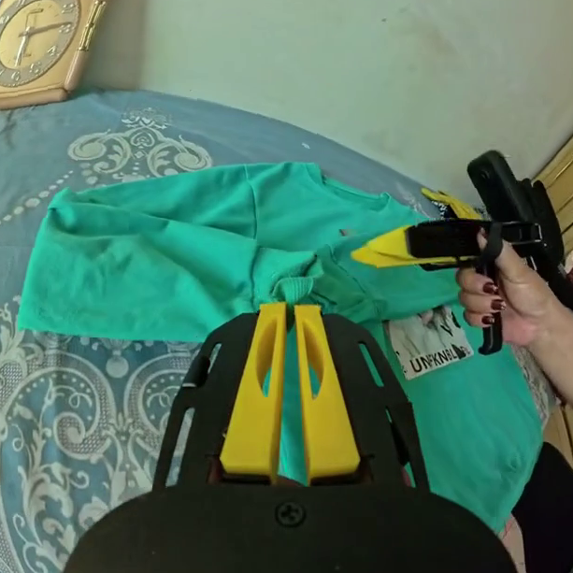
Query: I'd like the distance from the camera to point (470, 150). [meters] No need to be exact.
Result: 0.97m
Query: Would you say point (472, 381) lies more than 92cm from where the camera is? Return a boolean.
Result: false
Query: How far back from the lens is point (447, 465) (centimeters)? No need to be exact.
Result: 25cm
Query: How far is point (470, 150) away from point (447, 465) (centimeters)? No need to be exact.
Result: 131cm
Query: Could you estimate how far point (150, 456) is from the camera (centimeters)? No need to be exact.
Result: 16cm
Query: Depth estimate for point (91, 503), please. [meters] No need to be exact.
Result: 0.12m
